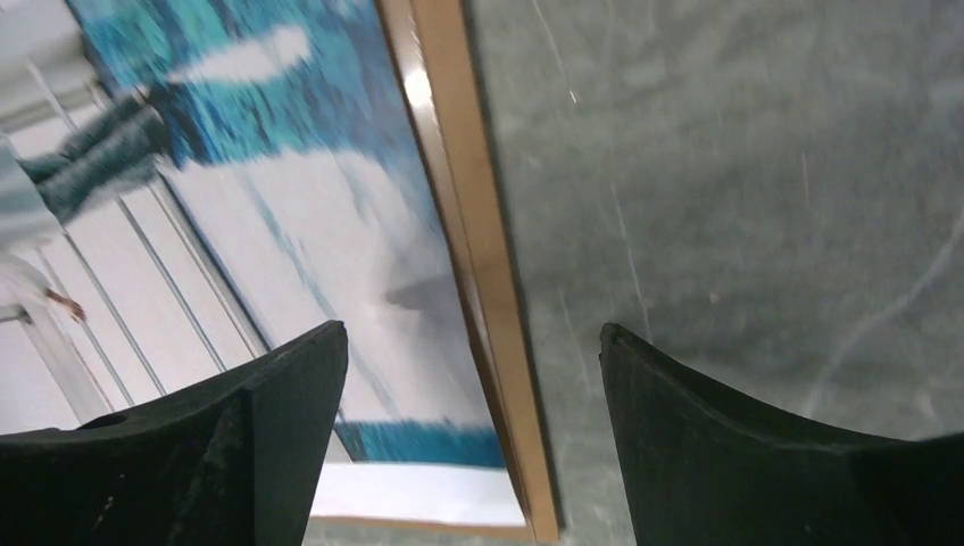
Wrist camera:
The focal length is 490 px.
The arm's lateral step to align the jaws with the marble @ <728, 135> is 66 millimeters to the right.
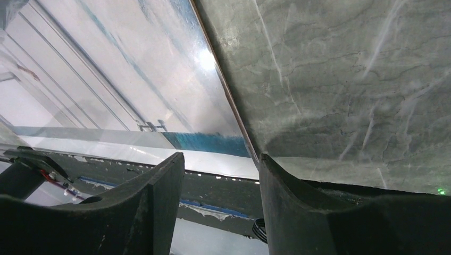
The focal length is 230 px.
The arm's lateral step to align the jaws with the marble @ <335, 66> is 50 millimeters to the right.
